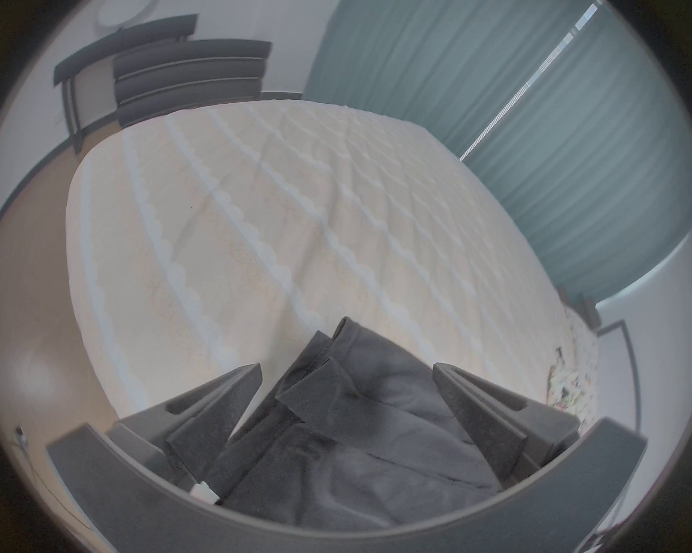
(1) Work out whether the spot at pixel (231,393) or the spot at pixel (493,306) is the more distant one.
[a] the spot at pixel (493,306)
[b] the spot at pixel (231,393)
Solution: [a]
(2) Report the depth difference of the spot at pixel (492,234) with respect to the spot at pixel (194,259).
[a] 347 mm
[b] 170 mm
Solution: [a]
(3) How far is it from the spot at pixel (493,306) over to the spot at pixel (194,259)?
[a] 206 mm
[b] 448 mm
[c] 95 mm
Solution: [b]
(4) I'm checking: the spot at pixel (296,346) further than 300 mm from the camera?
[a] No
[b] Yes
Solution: [a]
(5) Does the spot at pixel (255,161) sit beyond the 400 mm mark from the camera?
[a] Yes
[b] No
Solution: [b]
